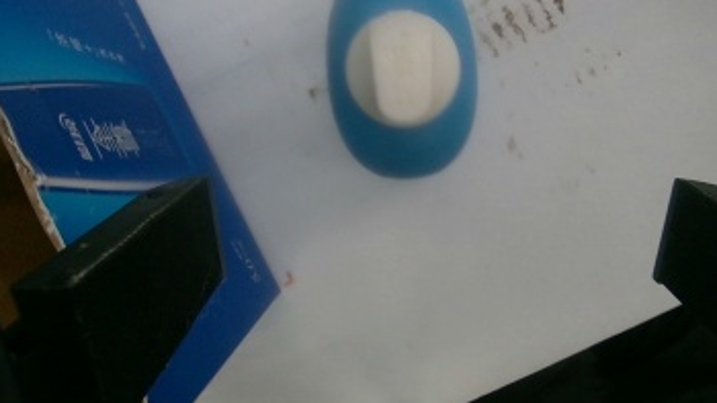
How much is the width of the white cap (millimeters)?
Answer:
32mm.
Give me the depth of the white cap. (Unit: millimeters)
Answer:
117mm.
